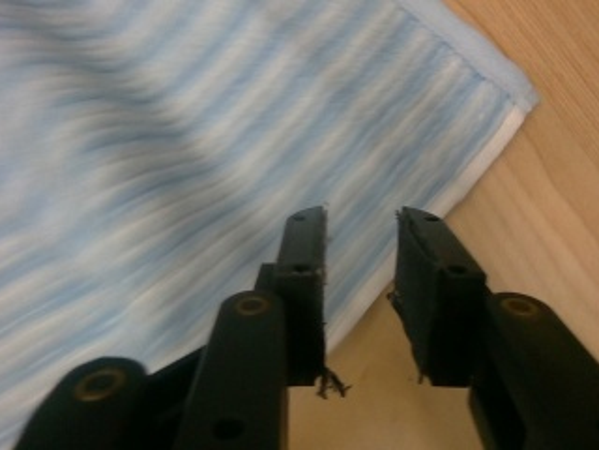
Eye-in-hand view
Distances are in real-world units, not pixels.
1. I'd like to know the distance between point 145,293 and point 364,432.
Just about 4.1 inches.
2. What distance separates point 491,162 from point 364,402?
About 4.4 inches, straight-line.
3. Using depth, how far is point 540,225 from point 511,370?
That's roughly 5.0 inches.
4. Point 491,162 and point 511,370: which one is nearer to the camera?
It's point 511,370.
